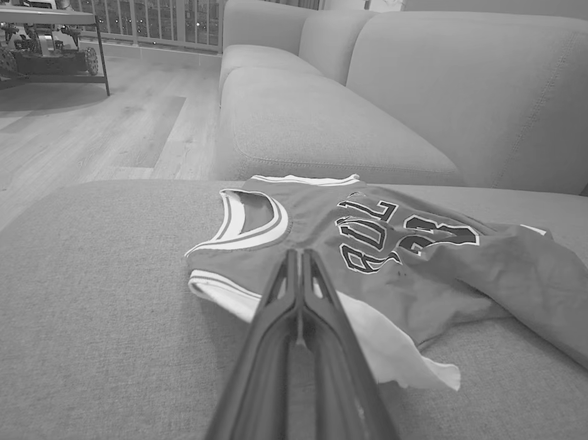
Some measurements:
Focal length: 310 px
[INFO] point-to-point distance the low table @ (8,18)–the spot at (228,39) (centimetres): 141.1
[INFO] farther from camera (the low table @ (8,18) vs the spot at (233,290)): low table @ (8,18)
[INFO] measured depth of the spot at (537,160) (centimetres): 67.6
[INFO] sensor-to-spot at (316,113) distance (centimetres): 81.1
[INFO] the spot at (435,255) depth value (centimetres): 28.2
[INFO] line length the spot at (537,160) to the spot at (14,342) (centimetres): 90.7
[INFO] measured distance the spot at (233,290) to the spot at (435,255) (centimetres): 18.9
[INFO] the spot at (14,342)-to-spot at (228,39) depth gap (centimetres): 213.4
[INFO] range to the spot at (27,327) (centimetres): 21.8
